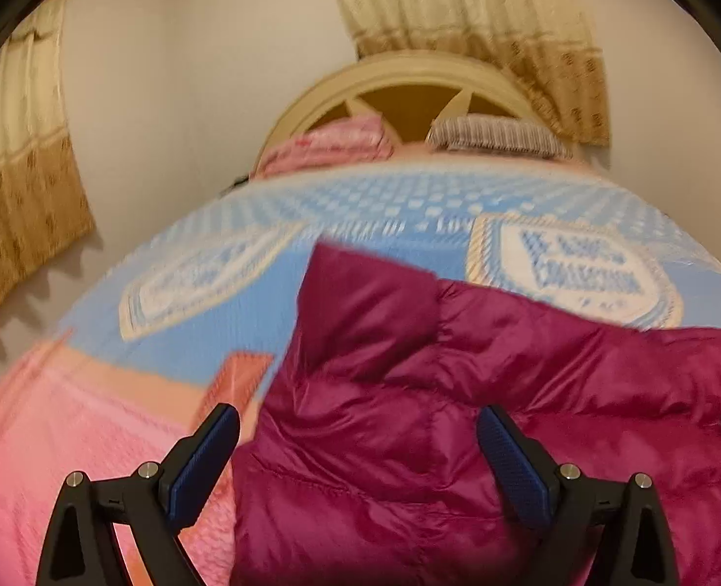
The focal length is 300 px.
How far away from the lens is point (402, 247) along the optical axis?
15.26 inches

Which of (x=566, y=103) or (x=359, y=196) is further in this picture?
(x=566, y=103)

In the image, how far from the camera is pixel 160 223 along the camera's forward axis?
1.50 m

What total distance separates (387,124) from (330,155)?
1.631ft

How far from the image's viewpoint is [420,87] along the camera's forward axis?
1227mm

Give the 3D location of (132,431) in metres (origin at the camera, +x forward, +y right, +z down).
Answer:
(0.182, -0.194, 0.112)

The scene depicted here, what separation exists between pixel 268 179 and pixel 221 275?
856 millimetres

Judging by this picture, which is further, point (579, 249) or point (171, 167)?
point (171, 167)

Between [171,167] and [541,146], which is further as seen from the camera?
[171,167]

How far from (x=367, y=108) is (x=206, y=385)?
1536 mm

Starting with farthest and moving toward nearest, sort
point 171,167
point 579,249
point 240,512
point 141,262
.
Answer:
point 171,167 > point 141,262 > point 579,249 > point 240,512

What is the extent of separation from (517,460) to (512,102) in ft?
5.35

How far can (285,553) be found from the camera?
0.324 feet

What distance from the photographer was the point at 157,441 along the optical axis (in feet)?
0.58

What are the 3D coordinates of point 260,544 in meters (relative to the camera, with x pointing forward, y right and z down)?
(0.104, -0.050, 0.122)

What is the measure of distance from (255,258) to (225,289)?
0.08m

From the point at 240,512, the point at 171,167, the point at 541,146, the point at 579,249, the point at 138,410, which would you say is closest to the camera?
the point at 240,512

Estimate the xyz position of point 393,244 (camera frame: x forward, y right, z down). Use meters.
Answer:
(0.398, 0.043, -0.064)

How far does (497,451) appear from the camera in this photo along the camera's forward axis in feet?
0.27

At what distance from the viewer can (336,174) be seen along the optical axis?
0.93 m

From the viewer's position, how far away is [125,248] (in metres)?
1.26

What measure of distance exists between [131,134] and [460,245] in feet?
6.03

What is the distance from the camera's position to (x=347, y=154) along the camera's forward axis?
3.587 feet
